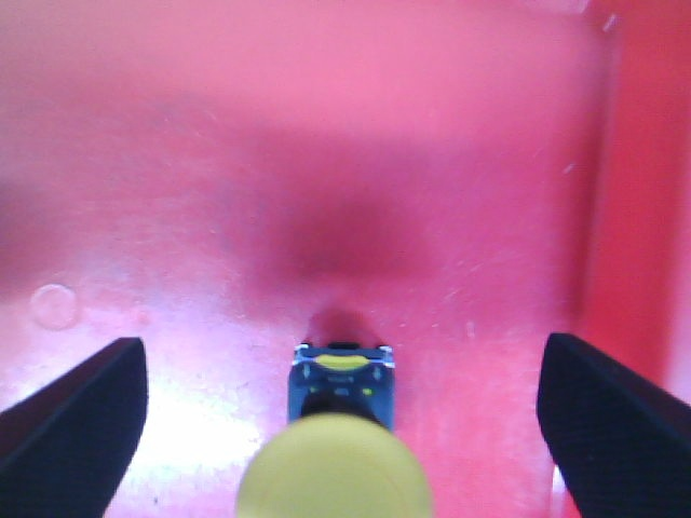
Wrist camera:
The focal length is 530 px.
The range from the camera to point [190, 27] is 179 millimetres.
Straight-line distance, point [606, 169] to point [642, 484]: 123 millimetres.
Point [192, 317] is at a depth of 184 millimetres.
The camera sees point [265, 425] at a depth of 186 millimetres.
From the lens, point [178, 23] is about 179 millimetres away.
